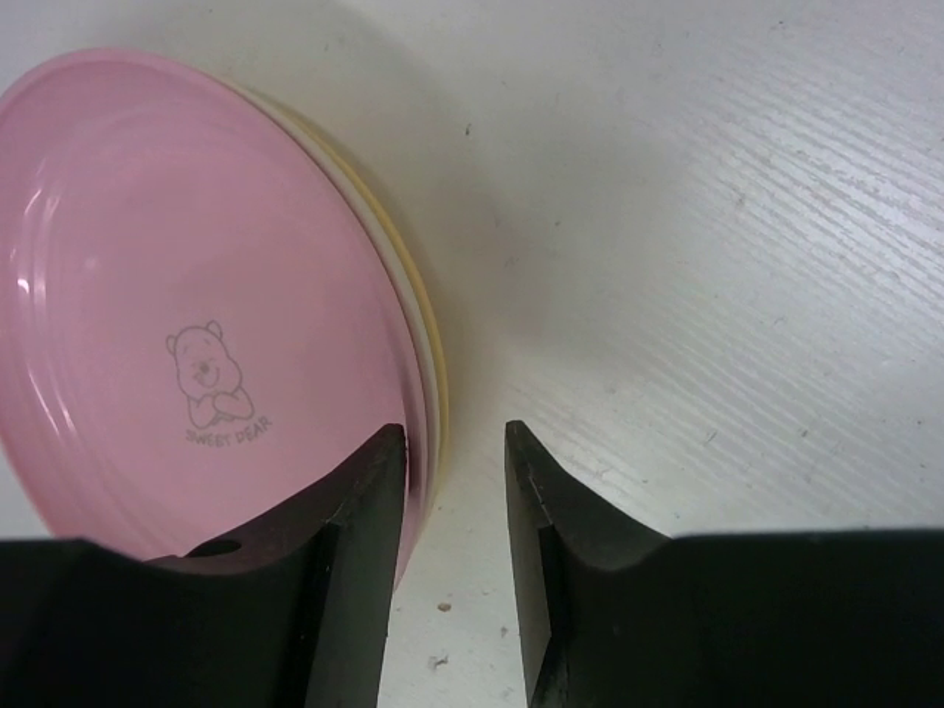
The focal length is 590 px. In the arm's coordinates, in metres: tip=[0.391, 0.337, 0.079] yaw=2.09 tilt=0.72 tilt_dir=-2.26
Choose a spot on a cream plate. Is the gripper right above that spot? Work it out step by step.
Cream plate: at (428, 354)
Where the gripper would land: (502, 386)
Error right in the image ≈ -0.024 m
Error up in the image ≈ 0.010 m
Image right, in the arm's axes = (cos(yaw), sin(yaw)) = (cos(2.09), sin(2.09)) = (-0.496, 0.868)
Image up, in the arm's axes = (-sin(yaw), cos(yaw)) = (-0.868, -0.496)
Move = error right × image right + error up × image up = -0.024 × (-0.496, 0.868) + 0.010 × (-0.868, -0.496) = (0.003, -0.026) m
New position = tip + move = (0.391, 0.337) + (0.003, -0.026) = (0.394, 0.311) m
Length of the move = √(0.003² + (-0.026)²) = 0.026 m
Lined up (within 0.02 m)? 0.026 ≥ 0.02, so no
